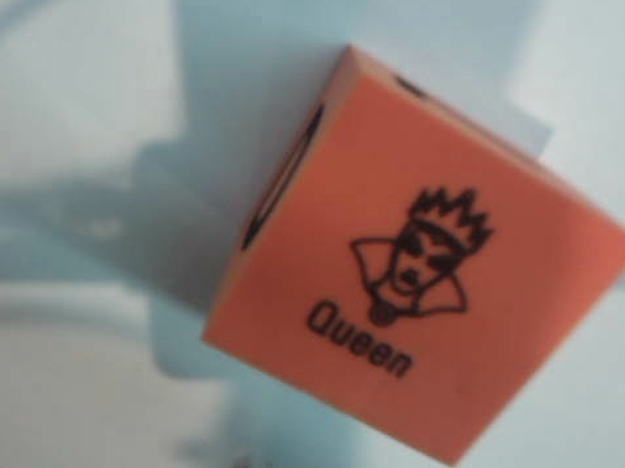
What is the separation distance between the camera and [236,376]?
0.161 m

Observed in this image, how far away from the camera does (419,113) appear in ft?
0.277

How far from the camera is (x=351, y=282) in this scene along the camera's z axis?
93 mm

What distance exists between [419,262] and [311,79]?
0.193ft

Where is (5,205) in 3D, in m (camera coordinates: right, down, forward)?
(-0.074, -0.007, 0.144)

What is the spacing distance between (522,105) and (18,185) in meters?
0.118

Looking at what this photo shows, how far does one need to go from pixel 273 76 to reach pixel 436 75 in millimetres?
36

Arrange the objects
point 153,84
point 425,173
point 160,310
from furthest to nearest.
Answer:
point 160,310 > point 153,84 > point 425,173

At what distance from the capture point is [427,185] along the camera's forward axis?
0.087 metres

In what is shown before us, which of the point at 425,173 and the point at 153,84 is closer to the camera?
the point at 425,173

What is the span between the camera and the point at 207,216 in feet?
0.473

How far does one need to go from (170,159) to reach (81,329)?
5.4 centimetres

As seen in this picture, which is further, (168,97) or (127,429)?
(127,429)

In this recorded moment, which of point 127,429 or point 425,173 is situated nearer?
point 425,173

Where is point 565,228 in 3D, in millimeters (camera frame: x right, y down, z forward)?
(38, -1, 89)

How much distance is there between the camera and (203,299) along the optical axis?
0.152 m

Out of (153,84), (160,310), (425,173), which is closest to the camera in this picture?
(425,173)

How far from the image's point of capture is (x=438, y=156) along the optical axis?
0.086 m

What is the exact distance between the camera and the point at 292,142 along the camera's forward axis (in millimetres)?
137

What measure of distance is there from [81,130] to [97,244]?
0.092 ft

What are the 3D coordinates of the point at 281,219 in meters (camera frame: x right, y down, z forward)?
(-0.005, -0.002, 0.090)

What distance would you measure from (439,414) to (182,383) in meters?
0.083

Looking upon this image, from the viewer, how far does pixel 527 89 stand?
0.434ft
